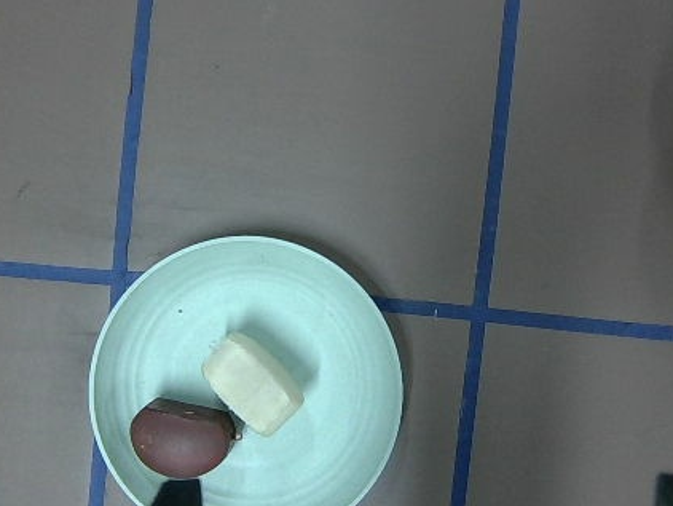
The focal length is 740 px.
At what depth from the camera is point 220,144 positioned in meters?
0.497

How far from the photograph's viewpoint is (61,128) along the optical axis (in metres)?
0.502

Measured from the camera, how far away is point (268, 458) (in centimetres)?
50.5

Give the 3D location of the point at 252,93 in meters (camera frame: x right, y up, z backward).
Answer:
(-0.056, 0.107, -0.494)

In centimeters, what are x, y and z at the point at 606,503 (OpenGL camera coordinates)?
(18.3, -16.9, -49.7)

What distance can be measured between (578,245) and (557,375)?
0.089m

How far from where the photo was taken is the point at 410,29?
486mm

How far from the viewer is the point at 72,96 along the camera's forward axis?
1.642 ft

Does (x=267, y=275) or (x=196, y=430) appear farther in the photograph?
(x=267, y=275)

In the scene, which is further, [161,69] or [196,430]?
[161,69]

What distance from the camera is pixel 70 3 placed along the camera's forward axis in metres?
0.497

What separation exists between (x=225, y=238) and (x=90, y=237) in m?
0.101

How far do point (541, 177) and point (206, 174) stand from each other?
225 mm

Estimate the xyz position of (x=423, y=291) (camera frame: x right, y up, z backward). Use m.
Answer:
(0.059, -0.026, -0.496)

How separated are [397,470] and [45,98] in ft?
1.133

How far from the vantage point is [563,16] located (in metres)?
0.481

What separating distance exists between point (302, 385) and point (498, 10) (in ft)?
0.929

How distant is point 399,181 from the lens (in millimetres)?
492

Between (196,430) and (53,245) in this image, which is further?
(53,245)

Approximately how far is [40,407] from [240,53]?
10.83 inches

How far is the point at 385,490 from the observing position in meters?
0.505
